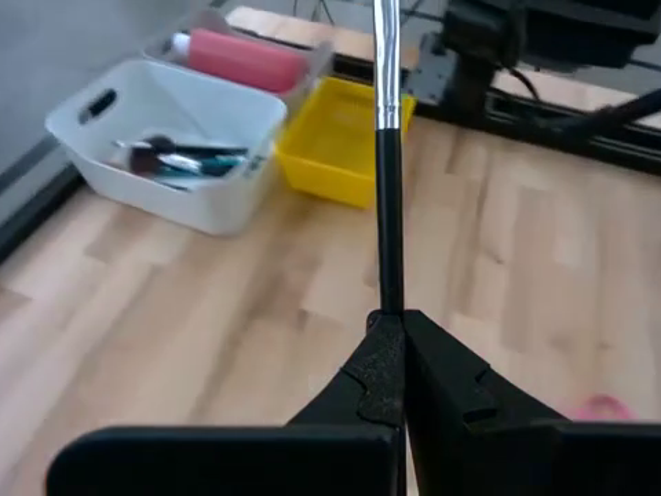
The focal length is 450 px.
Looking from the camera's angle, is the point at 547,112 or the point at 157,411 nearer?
the point at 157,411

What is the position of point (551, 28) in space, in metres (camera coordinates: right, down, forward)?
(0.601, -0.597, 1.175)

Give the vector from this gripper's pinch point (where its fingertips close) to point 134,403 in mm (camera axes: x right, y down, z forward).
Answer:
(-168, 100, 243)

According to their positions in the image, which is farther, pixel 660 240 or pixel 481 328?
pixel 660 240

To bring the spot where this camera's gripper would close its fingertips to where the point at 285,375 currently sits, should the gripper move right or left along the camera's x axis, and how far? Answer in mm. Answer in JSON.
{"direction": "left", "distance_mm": 53}

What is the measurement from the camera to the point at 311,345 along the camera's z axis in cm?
38.5

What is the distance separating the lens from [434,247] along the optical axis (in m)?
0.455

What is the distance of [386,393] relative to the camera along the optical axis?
66mm

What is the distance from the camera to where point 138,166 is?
19.22 inches

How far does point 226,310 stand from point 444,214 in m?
0.250

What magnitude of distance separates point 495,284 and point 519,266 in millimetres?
38

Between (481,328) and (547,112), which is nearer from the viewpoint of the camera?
(481,328)

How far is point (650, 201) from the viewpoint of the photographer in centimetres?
50.8

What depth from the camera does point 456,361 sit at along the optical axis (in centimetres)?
7.6

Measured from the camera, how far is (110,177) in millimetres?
443

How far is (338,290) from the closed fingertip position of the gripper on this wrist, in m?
0.312

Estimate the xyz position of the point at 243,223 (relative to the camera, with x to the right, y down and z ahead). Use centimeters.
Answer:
(-8.8, -2.4, 46.0)

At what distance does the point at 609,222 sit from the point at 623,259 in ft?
0.176

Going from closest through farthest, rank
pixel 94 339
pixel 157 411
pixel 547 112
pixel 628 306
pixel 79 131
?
pixel 157 411, pixel 94 339, pixel 628 306, pixel 79 131, pixel 547 112

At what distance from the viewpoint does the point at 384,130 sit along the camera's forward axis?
11.6cm

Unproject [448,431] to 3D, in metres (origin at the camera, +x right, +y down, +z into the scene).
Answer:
(0.017, 0.027, 0.064)

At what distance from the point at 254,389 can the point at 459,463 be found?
321mm

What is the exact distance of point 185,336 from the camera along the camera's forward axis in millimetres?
388

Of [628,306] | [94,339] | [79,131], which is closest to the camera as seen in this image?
[94,339]

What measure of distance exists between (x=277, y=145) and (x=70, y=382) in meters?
0.278

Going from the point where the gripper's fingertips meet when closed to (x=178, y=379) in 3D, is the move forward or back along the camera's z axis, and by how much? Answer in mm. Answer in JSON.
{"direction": "forward", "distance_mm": 255}
